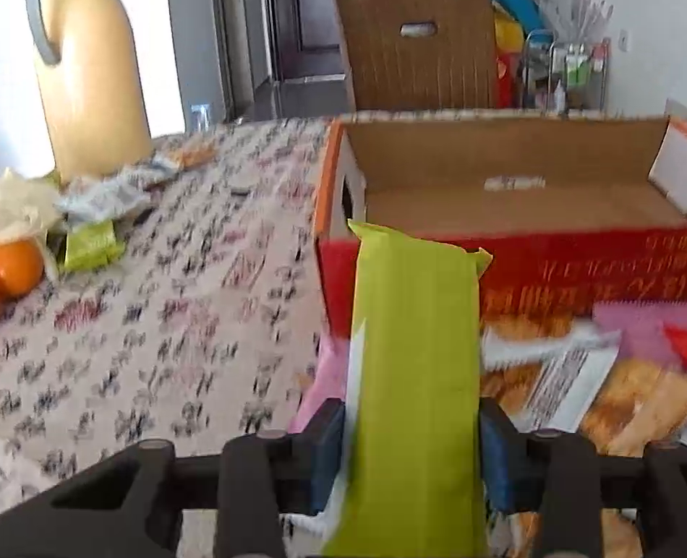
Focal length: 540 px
Operator: Which one's further back, the surface at (311,60) or the surface at (121,122)?
Robot: The surface at (311,60).
Operator: Quick one: depth of the surface at (534,319)? Round it.
Robot: Roughly 29 centimeters.
Operator: Estimate the camera's range to the surface at (126,396). Round it.
Robot: Roughly 29 centimeters.
Operator: Depth to the surface at (359,544), please. Round it.
Robot: Roughly 11 centimeters.
